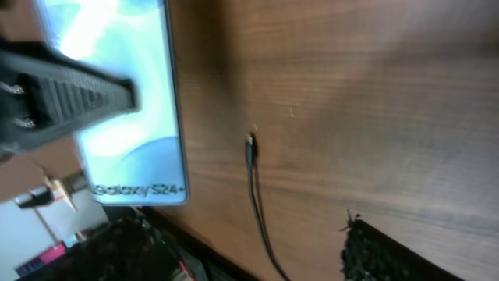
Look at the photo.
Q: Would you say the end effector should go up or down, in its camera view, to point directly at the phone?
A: up
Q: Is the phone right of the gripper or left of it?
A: left
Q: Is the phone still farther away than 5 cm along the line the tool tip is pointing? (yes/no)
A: yes
